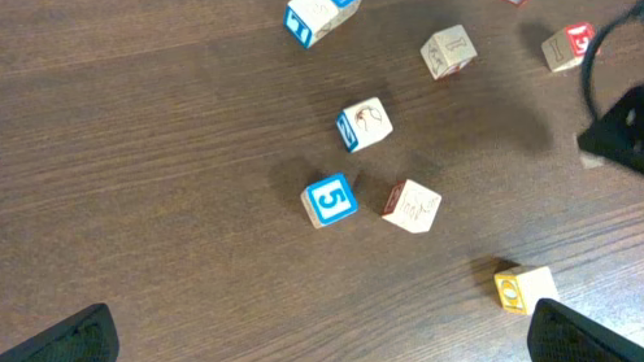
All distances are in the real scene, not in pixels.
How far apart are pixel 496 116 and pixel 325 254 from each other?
203mm

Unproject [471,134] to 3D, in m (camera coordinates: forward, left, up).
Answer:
(0.374, -0.134, 0.042)

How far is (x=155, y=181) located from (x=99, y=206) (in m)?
0.042

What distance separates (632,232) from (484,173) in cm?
15.6

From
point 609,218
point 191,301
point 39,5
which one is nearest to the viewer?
point 191,301

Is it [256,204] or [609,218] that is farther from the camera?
[609,218]

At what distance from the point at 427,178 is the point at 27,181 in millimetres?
306

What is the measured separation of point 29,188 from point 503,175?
1.236 ft

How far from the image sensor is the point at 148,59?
334mm

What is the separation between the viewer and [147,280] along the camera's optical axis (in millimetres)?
303

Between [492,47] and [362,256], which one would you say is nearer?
[362,256]

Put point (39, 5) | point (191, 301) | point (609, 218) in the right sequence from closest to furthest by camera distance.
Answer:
1. point (191, 301)
2. point (39, 5)
3. point (609, 218)

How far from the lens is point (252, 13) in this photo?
1.172 feet

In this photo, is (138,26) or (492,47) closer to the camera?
(138,26)

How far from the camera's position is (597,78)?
16.24 inches

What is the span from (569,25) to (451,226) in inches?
9.85

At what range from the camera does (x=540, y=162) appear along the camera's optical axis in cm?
38.1

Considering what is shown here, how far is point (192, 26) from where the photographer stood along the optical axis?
1.132 feet

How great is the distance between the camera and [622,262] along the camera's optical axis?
1.236ft

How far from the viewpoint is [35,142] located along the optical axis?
0.307 metres

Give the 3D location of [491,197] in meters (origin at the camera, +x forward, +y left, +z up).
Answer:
(0.365, -0.148, -0.015)

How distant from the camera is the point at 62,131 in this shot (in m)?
0.312

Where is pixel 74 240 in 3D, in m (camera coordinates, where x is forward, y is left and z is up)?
(0.299, 0.175, -0.042)
